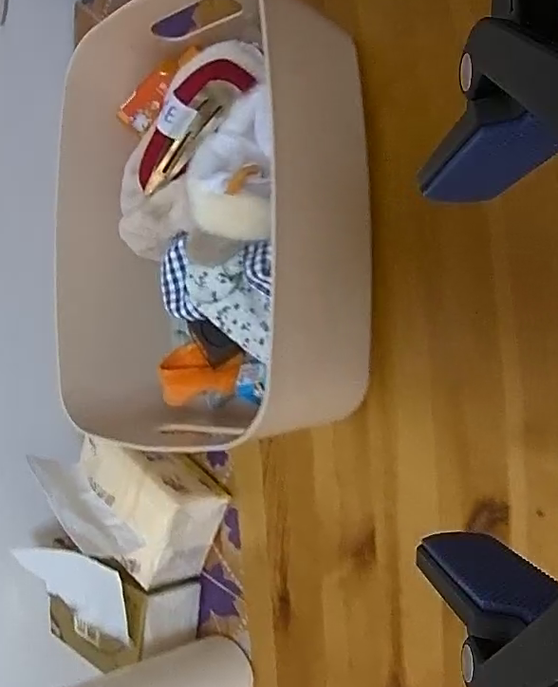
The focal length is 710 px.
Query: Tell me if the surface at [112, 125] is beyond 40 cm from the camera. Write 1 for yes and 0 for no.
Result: 1
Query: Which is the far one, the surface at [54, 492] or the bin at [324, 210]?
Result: surface at [54, 492]
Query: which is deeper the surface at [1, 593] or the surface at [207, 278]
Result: surface at [1, 593]
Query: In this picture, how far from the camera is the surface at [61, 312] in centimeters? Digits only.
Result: 49.9
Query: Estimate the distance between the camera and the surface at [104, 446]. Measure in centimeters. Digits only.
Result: 54.8
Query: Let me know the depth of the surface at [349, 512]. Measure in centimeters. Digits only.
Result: 48.0
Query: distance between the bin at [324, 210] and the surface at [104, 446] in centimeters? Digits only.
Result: 27.1
